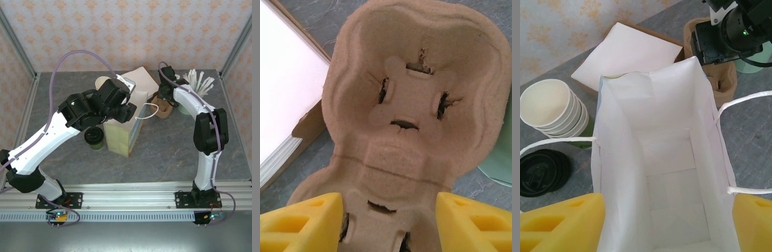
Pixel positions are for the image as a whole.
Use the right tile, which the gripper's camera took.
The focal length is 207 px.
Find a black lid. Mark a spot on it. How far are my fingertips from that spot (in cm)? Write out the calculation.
Where the fingertips would meet: pixel (668, 203), depth ~ 9.4 cm
Black lid: pixel (537, 173), depth ~ 41.7 cm
Ahead = object depth - fingertip depth = 41.7 - 9.4 = 32.3 cm
Right of the fingertips ~ -26.2 cm
Down from the fingertips ~ 6.2 cm
Straight-line distance = sqrt(ahead**2 + right**2 + down**2) = sqrt(32.3**2 + (-26.2)**2 + 6.2**2) = 42.0 cm
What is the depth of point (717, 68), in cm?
45.3
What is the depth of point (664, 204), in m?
0.418
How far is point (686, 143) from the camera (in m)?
0.454
